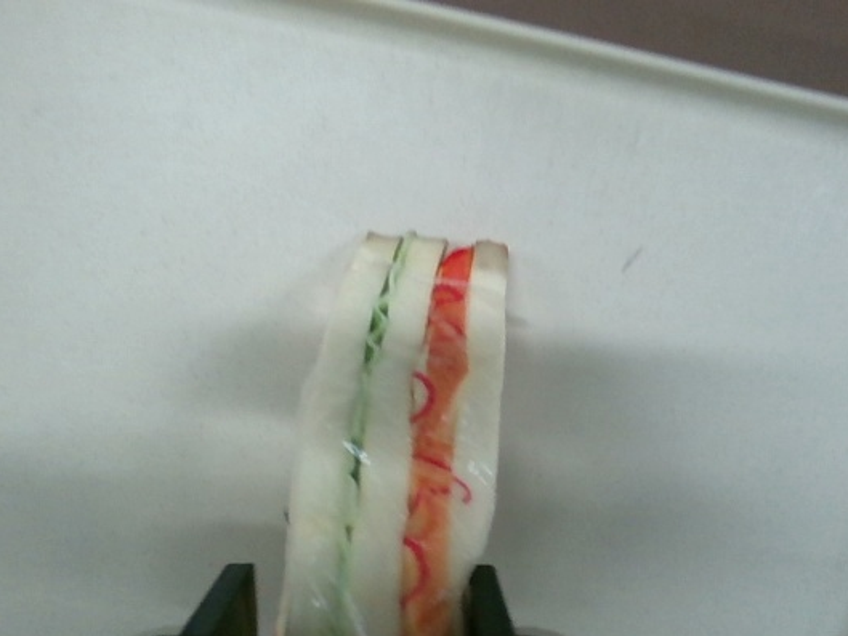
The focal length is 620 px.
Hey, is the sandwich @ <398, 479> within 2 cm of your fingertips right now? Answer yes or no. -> No
